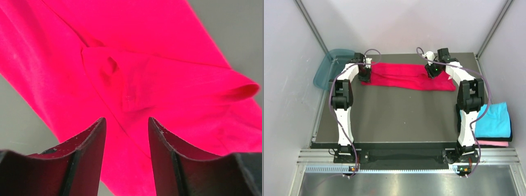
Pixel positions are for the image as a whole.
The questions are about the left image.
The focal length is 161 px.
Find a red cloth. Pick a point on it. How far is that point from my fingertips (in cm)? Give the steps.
Where the fingertips would meet: at (126, 120), depth ≈ 14.9 cm
Red cloth: at (134, 82), depth ≈ 19.3 cm
Ahead = object depth − fingertip depth = 19.3 − 14.9 = 4.4 cm
Right of the fingertips ≈ 0.8 cm
Down from the fingertips ≈ -4.1 cm
Total distance = √(ahead² + right² + down²) = √(4.4² + 0.8² + (-4.1)²) = 6.1 cm
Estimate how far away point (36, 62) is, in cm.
17.4
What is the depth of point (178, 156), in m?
0.066
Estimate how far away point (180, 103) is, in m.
0.205
